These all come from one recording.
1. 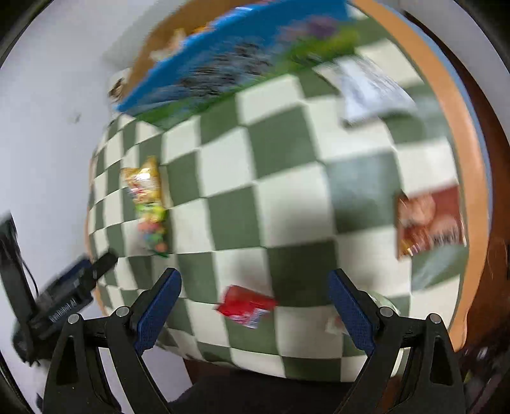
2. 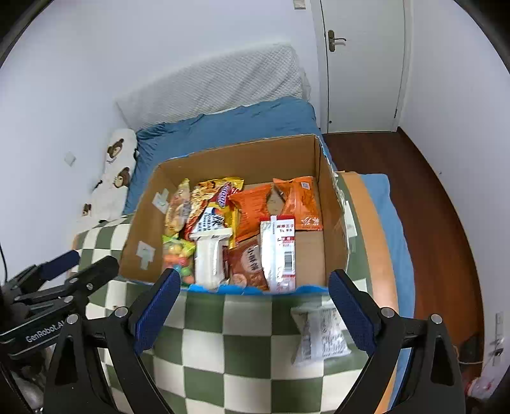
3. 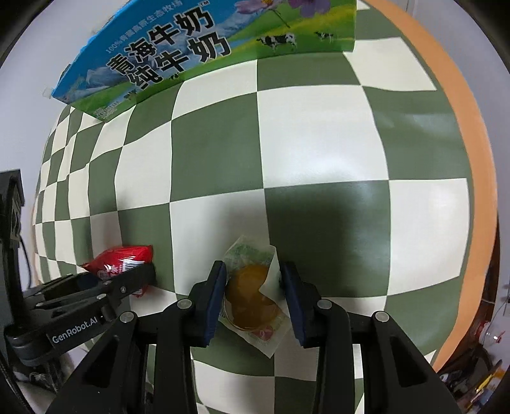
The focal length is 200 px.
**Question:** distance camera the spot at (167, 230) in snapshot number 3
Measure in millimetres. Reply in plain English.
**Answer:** The estimated depth of the spot at (167, 230) in snapshot number 3 from the camera is 160 millimeters.

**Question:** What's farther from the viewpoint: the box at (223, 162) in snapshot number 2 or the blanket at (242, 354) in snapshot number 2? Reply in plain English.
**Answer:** When the box at (223, 162) in snapshot number 2 and the blanket at (242, 354) in snapshot number 2 are compared by camera distance, the farther is the box.

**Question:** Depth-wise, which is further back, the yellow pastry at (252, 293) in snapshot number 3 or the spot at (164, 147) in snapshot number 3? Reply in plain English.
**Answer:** Between the yellow pastry at (252, 293) in snapshot number 3 and the spot at (164, 147) in snapshot number 3, the more distant from the lens is the spot at (164, 147) in snapshot number 3.

